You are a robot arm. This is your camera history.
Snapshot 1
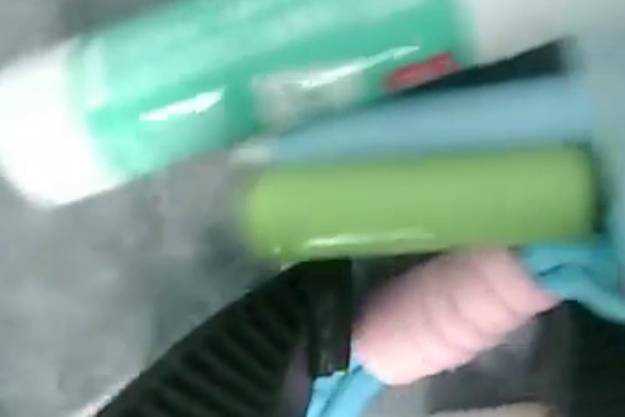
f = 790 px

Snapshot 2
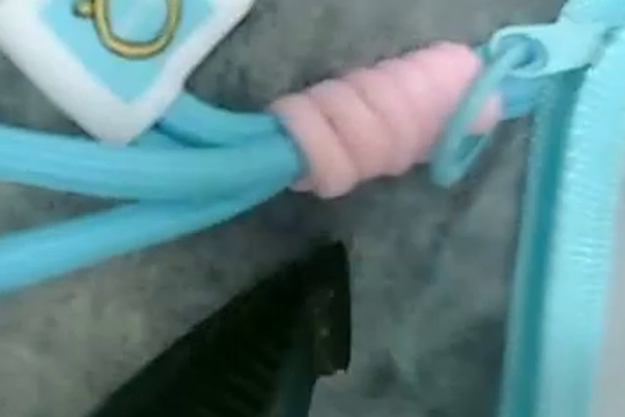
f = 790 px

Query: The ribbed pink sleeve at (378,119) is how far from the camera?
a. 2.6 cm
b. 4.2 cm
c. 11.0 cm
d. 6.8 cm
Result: c. 11.0 cm
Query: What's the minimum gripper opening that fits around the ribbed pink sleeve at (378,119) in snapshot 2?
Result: 1.7 cm
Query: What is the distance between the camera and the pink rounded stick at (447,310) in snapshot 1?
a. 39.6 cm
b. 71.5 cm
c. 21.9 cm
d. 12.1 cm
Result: d. 12.1 cm
